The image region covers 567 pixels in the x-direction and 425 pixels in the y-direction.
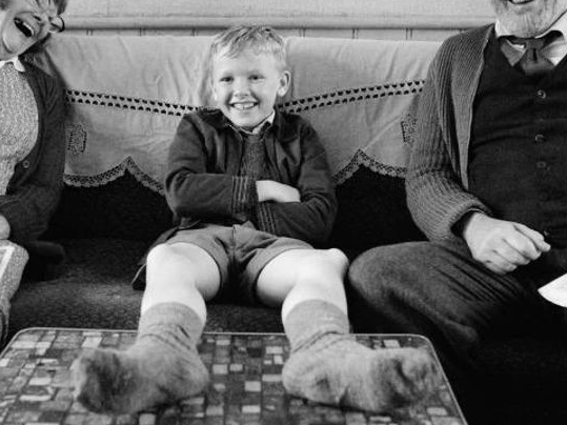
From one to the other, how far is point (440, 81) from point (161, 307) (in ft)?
3.11

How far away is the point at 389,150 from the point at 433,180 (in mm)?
246

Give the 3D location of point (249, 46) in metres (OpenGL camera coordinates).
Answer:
(-0.08, 0.37, -2.00)

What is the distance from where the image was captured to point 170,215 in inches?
87.0

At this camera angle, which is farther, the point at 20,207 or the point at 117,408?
the point at 20,207

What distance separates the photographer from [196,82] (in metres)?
2.19

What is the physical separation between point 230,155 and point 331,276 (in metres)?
0.55

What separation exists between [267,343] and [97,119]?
985 mm

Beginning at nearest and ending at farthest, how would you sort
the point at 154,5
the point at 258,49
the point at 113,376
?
the point at 113,376
the point at 258,49
the point at 154,5

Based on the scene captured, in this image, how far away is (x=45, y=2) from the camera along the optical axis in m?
2.00

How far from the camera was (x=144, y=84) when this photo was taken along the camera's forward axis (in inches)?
86.9

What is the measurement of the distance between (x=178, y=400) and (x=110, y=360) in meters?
0.12

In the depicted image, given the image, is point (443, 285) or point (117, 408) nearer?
point (117, 408)

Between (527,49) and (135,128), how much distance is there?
927mm

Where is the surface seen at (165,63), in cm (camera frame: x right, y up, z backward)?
(-30, 37, -222)

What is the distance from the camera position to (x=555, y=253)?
1.81m

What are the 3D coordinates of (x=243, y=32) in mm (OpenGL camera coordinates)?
(-91, 411, -2030)

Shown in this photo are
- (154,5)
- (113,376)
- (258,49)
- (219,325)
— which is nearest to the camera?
(113,376)

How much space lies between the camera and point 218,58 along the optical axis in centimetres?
201

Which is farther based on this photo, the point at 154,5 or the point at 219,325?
the point at 154,5

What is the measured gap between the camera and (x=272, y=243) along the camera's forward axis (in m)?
1.83

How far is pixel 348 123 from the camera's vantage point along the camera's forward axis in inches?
86.3

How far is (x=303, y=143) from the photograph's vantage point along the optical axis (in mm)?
2074
